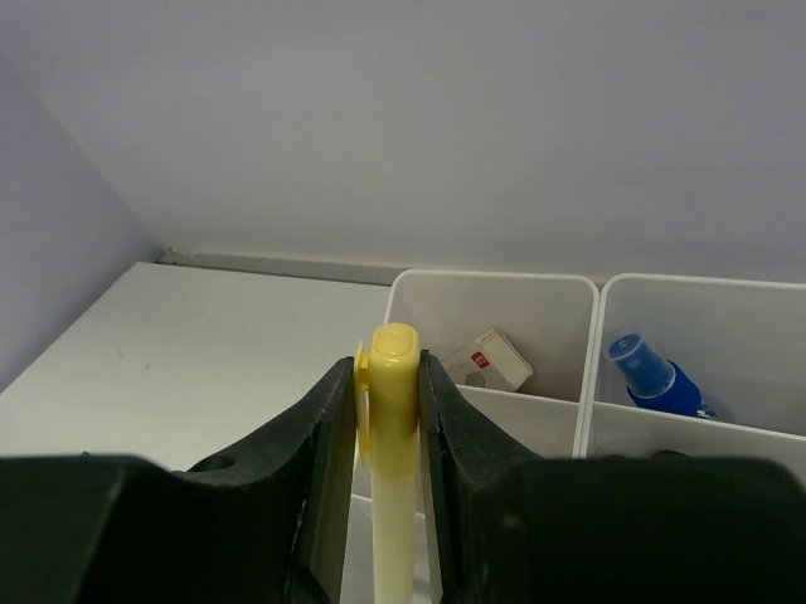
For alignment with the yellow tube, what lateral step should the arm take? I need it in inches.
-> 0.1 inches to the right.
